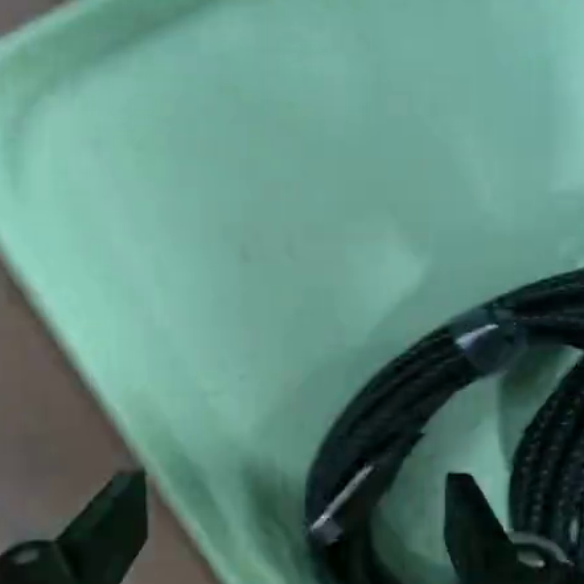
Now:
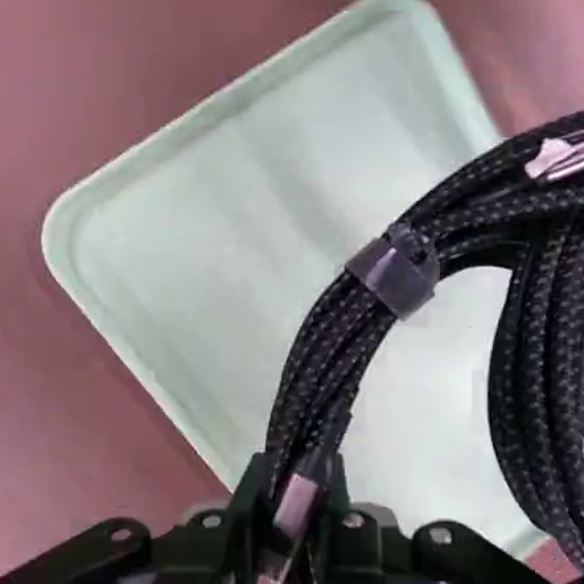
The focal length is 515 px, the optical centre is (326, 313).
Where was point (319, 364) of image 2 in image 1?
moved
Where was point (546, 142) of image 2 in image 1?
moved
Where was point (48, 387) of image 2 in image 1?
out of view
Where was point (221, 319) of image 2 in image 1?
[260, 316]
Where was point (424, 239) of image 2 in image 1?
moved
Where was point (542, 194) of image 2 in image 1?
moved
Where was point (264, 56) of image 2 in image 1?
out of view
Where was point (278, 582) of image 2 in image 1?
moved
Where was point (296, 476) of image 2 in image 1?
moved
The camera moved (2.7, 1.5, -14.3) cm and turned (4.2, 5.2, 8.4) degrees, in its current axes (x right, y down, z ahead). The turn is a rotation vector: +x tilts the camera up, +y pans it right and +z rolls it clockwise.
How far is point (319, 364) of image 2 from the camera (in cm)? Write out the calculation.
Same point in image 1: it moved, so can't triangulate
Estimated depth: about 12.6 cm
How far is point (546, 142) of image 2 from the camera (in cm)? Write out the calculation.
Same point in image 1: it moved, so can't triangulate
Estimated depth: about 11.6 cm
